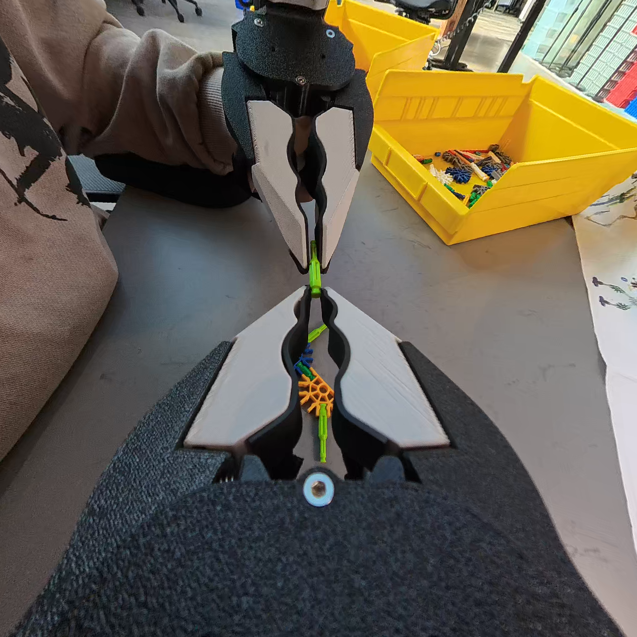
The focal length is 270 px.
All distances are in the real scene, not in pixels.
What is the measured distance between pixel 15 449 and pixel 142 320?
0.100 m

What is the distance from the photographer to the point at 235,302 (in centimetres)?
23.4

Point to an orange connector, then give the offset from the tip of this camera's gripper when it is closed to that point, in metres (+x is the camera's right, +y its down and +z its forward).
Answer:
(316, 392), offset (-0.001, 0.069, 0.042)

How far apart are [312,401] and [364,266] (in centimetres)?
15.2

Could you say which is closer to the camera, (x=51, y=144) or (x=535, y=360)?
(x=51, y=144)

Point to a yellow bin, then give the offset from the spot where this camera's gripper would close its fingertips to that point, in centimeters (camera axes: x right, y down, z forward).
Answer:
[500, 220], offset (21.0, -9.9, 15.7)

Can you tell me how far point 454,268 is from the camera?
0.296 m

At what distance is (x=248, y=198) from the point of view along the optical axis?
1.025ft

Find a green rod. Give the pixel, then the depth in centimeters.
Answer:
(322, 434), 17.8 centimeters

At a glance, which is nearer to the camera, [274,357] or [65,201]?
[274,357]

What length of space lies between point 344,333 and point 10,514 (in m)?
0.203

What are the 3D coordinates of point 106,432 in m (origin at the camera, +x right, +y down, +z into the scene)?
(-0.134, 0.071, 0.168)

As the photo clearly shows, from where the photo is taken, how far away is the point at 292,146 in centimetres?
16.0

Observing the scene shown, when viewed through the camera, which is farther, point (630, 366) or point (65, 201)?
point (630, 366)

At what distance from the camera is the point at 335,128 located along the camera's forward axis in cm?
16.1

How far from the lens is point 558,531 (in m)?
0.172

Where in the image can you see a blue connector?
[303,360]

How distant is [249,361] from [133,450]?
37mm

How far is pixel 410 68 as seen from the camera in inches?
18.76

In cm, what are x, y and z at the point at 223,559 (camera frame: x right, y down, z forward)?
(-1.5, 3.9, 4.3)

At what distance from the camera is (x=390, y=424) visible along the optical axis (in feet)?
0.224
